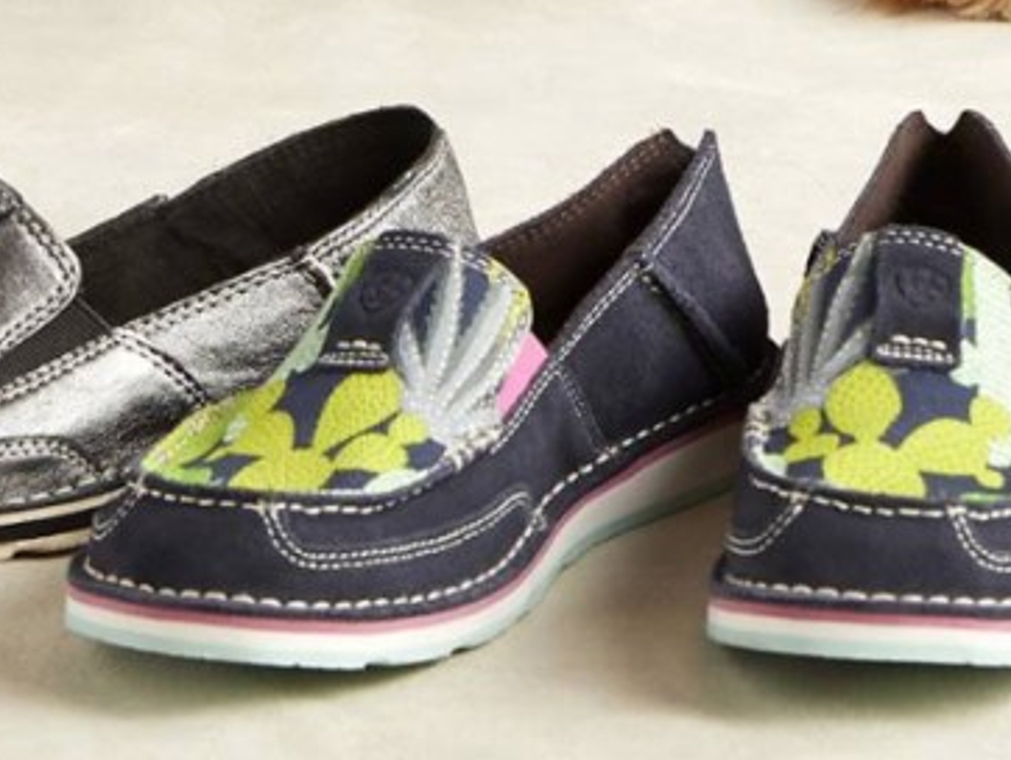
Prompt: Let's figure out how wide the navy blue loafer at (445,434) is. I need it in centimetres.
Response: 9.0

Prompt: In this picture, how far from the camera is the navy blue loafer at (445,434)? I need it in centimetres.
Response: 111.2

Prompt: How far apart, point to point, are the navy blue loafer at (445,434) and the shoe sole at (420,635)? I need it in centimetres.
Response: 4.9

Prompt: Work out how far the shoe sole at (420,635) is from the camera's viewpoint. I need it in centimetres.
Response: 109.6

